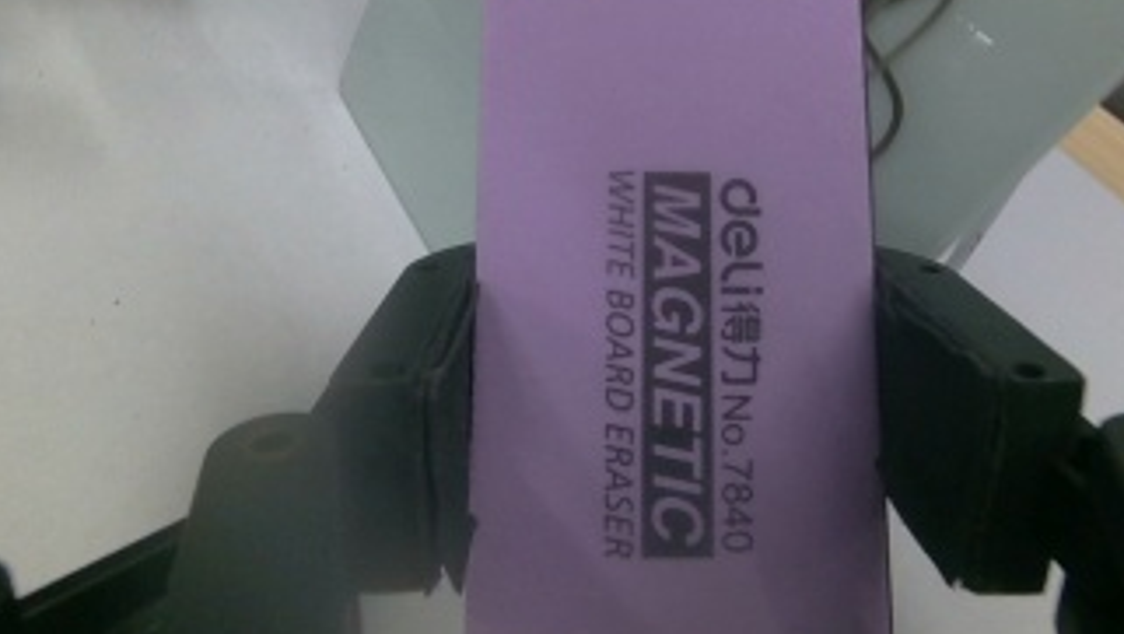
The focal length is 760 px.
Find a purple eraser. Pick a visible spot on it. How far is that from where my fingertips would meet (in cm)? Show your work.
Where the fingertips would meet: at (661, 299), depth ≈ 11.2 cm
Purple eraser: at (677, 558), depth ≈ 7.8 cm
Ahead = object depth - fingertip depth = 7.8 - 11.2 = -3.4 cm
Right of the fingertips ≈ -0.1 cm
Down from the fingertips ≈ 2.5 cm
Total distance = √(ahead² + right² + down²) = √((-3.4)² + (-0.1)² + 2.5²) = 4.2 cm
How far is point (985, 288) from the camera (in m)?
0.308
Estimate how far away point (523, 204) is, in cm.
8.4
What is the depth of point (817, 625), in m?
0.078
